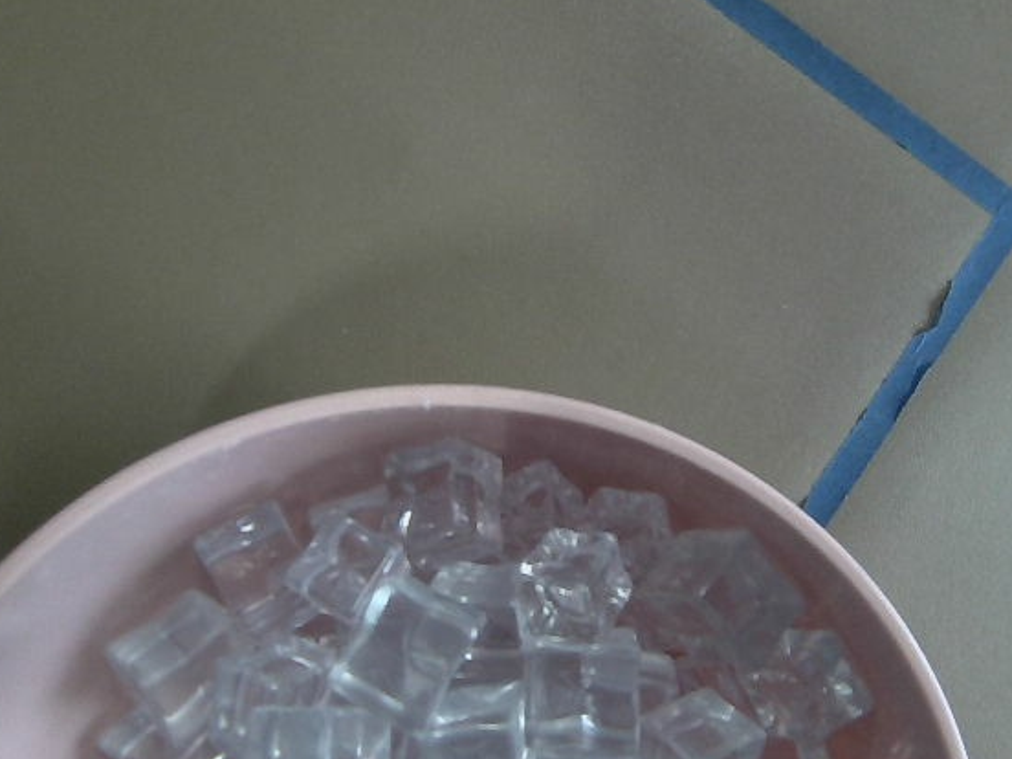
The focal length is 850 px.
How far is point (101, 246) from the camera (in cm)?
23.2
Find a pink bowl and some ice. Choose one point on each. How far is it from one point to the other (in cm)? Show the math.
Pink bowl: pixel (109, 561), depth ~ 16.6 cm
Ice: pixel (572, 593), depth ~ 18.5 cm
Gap across the image ~ 9.2 cm
Depth gap = 18.5 - 16.6 = 1.9 cm
Total distance = sqrt(gap across the image**2 + depth gap**2) = sqrt(9.2**2 + 1.9**2) = 9.4 cm
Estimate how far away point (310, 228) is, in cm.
23.7
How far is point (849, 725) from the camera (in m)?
0.181
